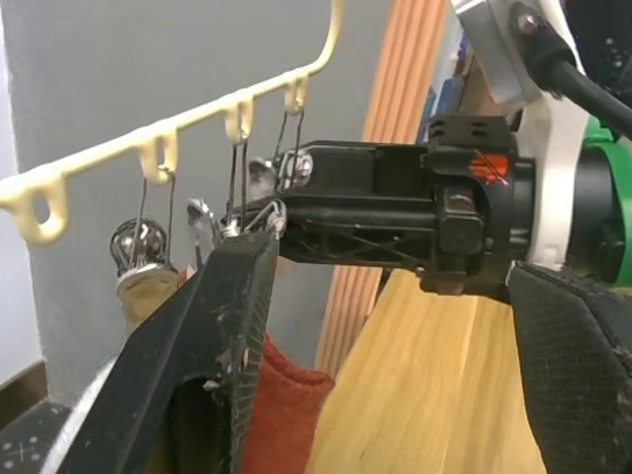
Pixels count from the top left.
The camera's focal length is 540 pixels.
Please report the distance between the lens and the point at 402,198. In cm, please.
15.8 cm
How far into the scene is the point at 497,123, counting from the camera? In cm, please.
17.4 cm
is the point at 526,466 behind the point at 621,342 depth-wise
yes
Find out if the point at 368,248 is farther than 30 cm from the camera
no
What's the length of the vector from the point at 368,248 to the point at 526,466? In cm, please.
31.4 cm
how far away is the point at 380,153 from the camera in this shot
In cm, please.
17.3 cm
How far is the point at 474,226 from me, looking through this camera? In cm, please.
14.9 cm
